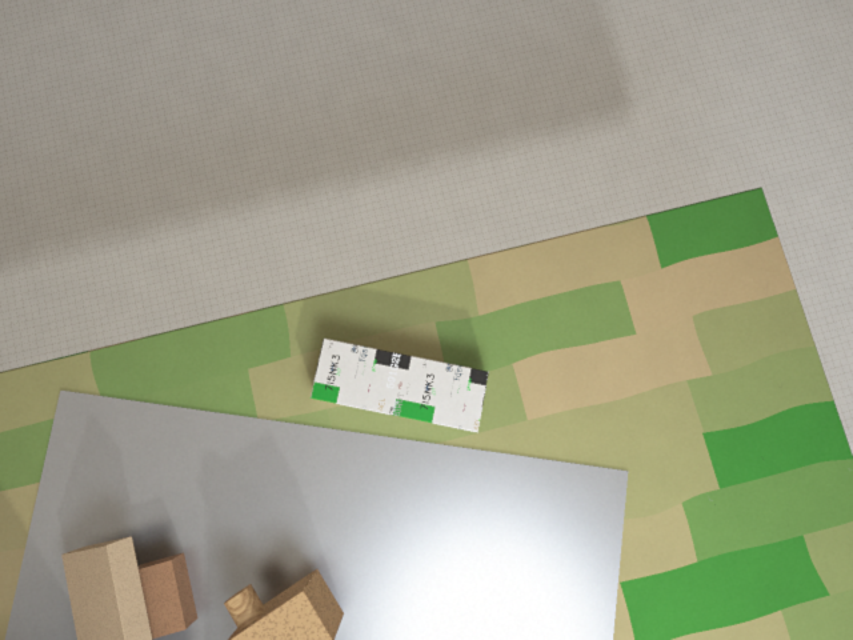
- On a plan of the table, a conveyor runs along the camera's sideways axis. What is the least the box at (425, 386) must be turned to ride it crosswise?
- 81°
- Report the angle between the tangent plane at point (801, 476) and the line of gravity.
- 90°
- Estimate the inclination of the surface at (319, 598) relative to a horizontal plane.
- 90°
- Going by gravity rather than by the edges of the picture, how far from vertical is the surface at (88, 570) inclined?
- 57°
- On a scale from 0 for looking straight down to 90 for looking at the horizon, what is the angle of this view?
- 8°
